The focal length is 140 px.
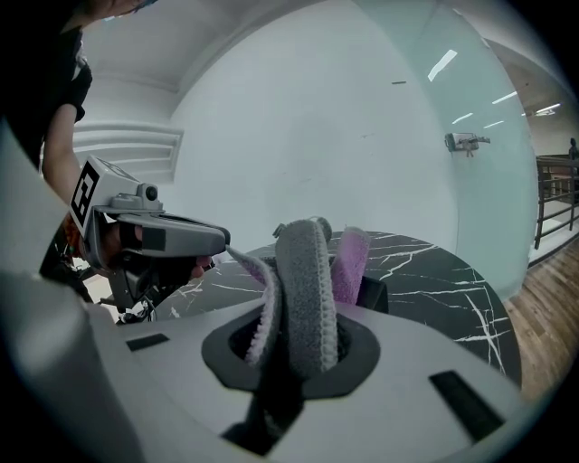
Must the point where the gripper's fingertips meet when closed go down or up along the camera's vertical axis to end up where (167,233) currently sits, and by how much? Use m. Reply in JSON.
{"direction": "up", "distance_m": 0.051}

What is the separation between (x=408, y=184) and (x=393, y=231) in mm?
250

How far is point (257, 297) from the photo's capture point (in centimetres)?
28.2

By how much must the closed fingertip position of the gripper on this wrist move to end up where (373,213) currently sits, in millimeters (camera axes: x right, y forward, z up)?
(418, 531, 142)

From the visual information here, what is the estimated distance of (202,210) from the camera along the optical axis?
1.270 m

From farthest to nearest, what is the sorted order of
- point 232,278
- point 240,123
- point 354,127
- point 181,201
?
point 181,201 → point 240,123 → point 354,127 → point 232,278

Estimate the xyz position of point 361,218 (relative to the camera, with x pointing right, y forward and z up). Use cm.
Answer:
(35.9, 66.8, 6.7)

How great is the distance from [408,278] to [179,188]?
2168mm

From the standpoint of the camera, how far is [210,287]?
0.370 m

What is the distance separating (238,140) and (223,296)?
40.64 inches

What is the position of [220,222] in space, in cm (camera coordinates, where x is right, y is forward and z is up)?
(-66.3, 116.7, 7.6)

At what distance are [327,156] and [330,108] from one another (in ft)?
0.914

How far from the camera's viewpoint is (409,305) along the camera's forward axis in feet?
0.485

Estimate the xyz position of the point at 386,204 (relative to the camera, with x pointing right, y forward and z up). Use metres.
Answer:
(0.468, 0.596, 0.131)

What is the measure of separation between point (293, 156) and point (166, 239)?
797 millimetres

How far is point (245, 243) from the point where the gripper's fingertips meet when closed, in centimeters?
104.9

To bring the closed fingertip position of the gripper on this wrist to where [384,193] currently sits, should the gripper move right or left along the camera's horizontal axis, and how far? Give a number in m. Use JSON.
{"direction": "right", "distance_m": 0.458}

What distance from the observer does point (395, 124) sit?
463 mm

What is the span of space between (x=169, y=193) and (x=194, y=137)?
0.934 metres

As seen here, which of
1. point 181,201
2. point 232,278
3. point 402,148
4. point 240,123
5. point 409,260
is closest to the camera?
point 409,260

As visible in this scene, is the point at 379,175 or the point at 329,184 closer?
the point at 379,175

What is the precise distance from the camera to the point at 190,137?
1108mm

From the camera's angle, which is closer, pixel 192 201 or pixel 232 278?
pixel 232 278

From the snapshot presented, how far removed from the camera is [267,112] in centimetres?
71.4

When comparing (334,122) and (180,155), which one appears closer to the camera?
(334,122)

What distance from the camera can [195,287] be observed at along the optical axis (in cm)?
38.4

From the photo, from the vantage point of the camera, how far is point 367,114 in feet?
1.656
